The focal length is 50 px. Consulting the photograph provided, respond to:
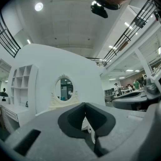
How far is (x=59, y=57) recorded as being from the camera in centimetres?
141.5

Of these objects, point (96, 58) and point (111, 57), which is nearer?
point (111, 57)

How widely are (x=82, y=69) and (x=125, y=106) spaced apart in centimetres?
139.6

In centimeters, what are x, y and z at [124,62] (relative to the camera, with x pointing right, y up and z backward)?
(318.2, 135.1, -245.4)

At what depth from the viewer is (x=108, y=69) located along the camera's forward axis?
3.40 meters

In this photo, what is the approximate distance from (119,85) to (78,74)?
6.96 metres

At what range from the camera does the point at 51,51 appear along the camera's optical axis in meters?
1.44

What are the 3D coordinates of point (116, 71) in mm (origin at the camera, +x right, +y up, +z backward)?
(3487, 907, -3784)

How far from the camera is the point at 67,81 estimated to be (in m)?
1.26

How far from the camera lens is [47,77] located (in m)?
1.18

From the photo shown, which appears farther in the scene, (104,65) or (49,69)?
(104,65)

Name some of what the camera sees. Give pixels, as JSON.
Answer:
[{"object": "mirror", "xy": [64, 89]}]

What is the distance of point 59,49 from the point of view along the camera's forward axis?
1.52 metres

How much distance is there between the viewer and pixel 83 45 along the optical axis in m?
4.51

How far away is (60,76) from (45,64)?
2.316 feet

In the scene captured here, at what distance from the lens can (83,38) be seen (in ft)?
12.11

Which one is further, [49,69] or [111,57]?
[111,57]

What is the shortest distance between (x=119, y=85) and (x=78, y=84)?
6.92 metres
